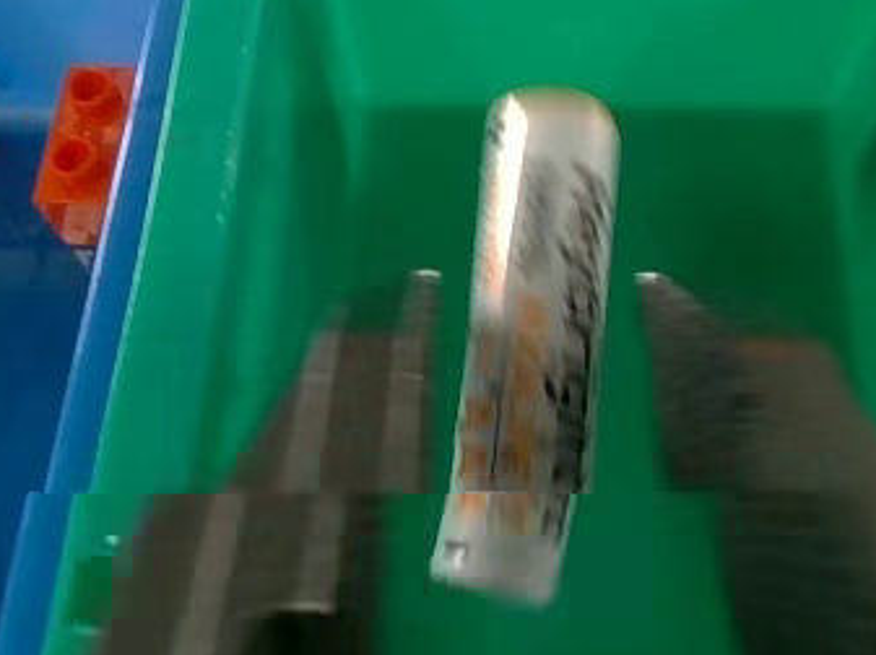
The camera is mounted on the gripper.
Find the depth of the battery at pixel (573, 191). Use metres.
0.120 metres
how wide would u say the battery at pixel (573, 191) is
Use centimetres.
1.5 centimetres
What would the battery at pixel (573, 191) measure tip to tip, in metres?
0.058 metres
